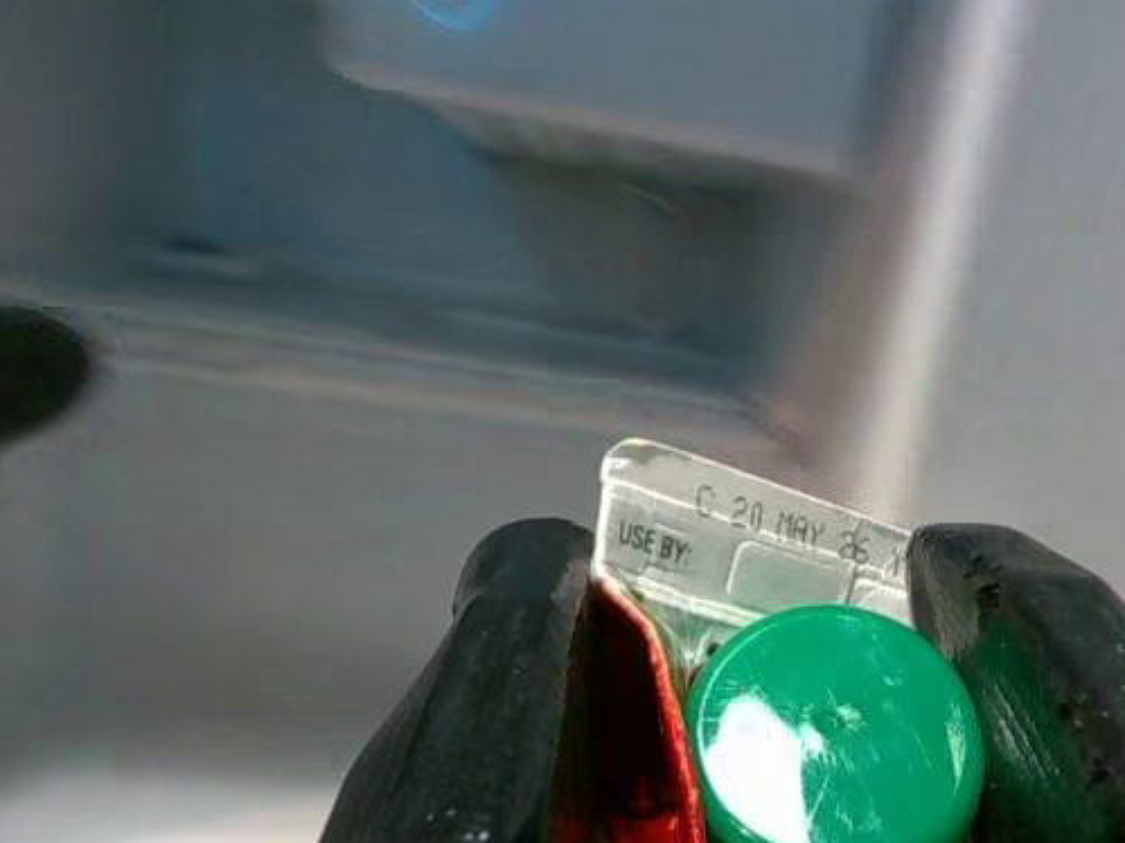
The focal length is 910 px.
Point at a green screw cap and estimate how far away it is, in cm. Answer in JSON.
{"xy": [835, 767], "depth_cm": 7.2}
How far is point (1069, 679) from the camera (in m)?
0.07
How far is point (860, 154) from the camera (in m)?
0.29
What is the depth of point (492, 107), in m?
0.28
